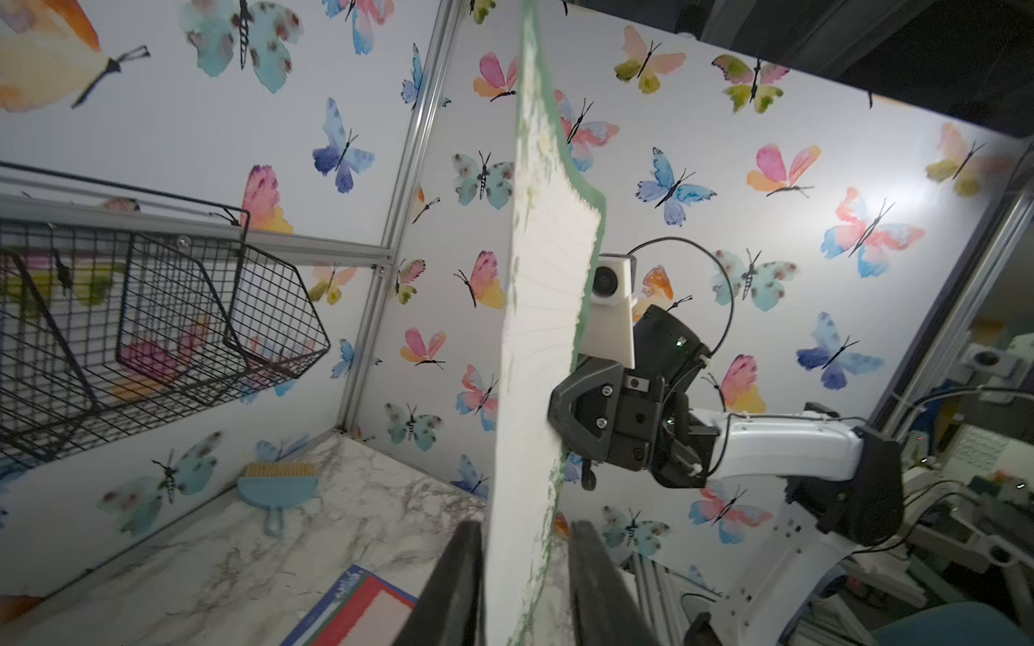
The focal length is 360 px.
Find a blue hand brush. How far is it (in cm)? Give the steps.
Location: (274, 485)
Edge pixels: (246, 465), (298, 505)
Span in the image = sqrt((298 - 246)^2 + (505 - 465)^2) = 66 px
Actual span ≈ 11.7 cm
Depth = focal length * actual span / span in the image = 360 * 11.7 / 66 = 63.8 cm
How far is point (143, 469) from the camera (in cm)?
46.0
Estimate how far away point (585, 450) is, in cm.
21.4
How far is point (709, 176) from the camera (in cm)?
68.3
